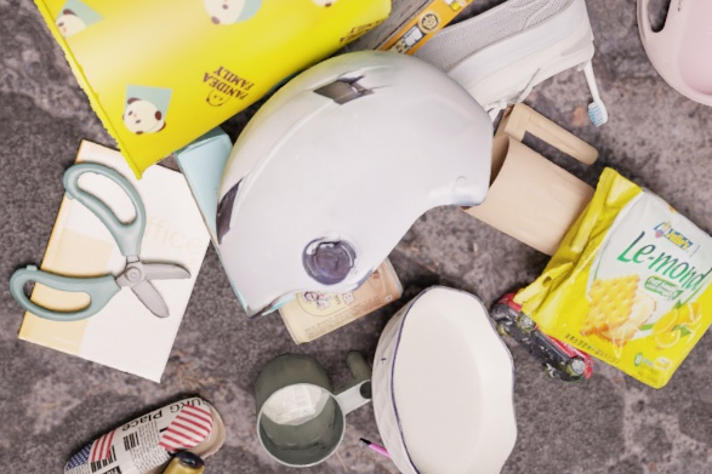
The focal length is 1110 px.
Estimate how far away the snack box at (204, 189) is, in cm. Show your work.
Opposite edges: (198, 138), (269, 312)
True span ~ 17.4 cm
Span in the image = sqrt((269 - 198)**2 + (312 - 138)**2) = 188 px
Distance = focal length * true span / span in the image = 1110 * 17.4 / 188 = 102.7 cm
